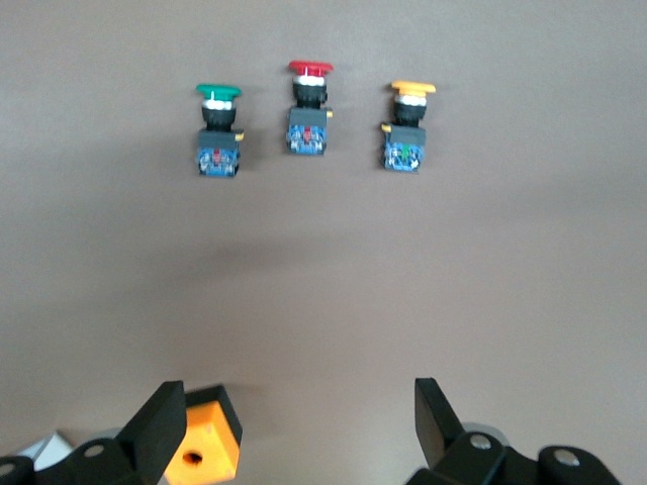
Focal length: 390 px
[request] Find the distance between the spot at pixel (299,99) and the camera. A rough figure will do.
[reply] 336 mm
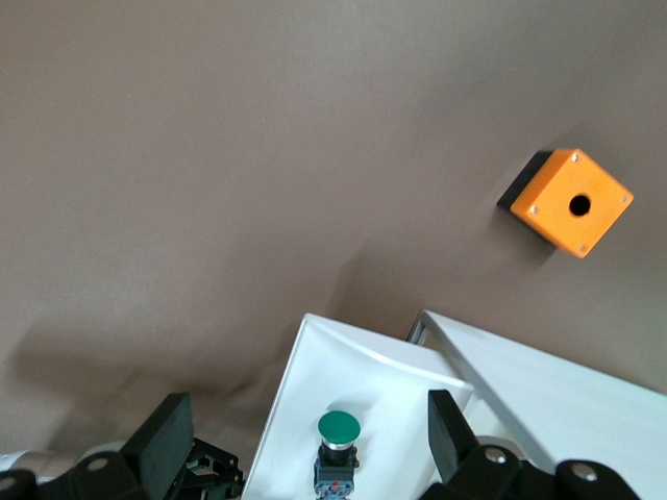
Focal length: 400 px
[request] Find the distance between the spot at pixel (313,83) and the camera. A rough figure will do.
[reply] 389 mm
